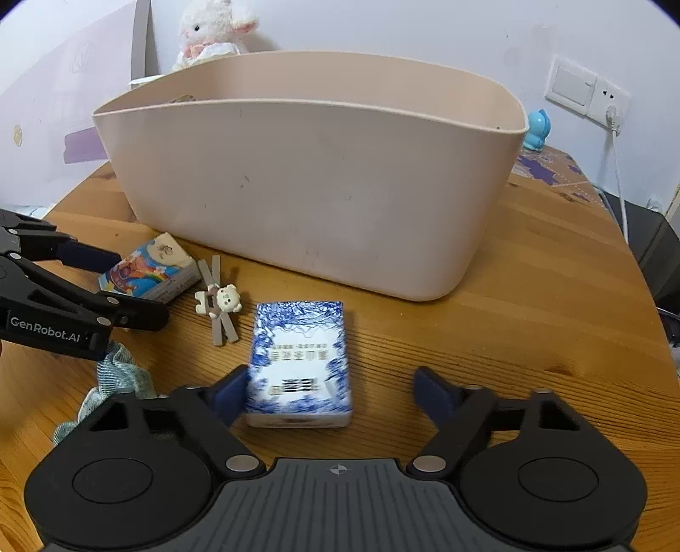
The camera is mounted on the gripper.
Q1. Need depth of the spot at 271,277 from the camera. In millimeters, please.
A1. In this image, the depth of the spot at 271,277 is roughly 207 millimeters.

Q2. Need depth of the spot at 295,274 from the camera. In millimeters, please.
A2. In this image, the depth of the spot at 295,274 is roughly 209 millimeters.

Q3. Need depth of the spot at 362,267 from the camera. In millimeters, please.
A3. In this image, the depth of the spot at 362,267 is roughly 174 millimeters.

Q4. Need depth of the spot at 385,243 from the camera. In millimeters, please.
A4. In this image, the depth of the spot at 385,243 is roughly 153 millimeters.

